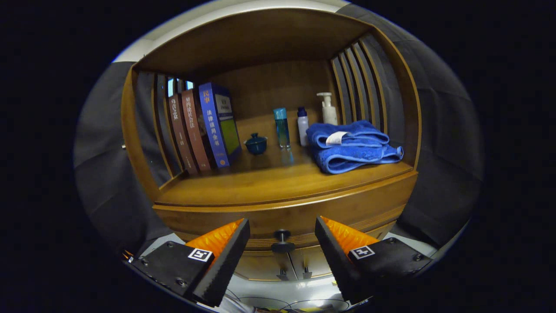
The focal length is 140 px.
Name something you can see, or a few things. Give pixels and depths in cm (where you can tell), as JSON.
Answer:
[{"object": "tall blue bottle", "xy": [281, 127], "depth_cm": 42.7}, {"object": "white pump bottle", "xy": [328, 109], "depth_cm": 41.9}, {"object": "wooden cabinet", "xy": [278, 204], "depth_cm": 18.3}, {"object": "drawer", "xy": [304, 213], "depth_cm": 18.2}, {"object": "folded blue towel", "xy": [353, 150]}, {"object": "small white bottle", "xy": [302, 126]}]

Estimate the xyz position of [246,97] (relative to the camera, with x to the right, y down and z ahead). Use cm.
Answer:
(-12.8, -28.1, 47.4)

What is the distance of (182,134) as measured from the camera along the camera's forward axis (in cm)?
32.5

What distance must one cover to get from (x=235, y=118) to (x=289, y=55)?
1.141 ft

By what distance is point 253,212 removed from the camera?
179 mm

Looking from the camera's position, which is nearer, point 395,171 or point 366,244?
point 366,244

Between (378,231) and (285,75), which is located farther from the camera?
(285,75)

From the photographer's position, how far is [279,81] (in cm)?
45.4

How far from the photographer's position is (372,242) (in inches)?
2.76

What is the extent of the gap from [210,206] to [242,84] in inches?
19.31

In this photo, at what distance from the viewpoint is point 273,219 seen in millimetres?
185

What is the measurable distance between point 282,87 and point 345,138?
1.204 feet

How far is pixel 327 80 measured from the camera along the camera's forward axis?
0.449m

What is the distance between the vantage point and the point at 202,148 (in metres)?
0.356

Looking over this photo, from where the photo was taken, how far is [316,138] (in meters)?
0.250

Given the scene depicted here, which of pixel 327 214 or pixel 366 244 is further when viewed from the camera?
pixel 327 214

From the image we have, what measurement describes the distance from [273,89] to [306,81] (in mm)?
136

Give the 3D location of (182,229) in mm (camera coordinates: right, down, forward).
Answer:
(-202, 158, 207)
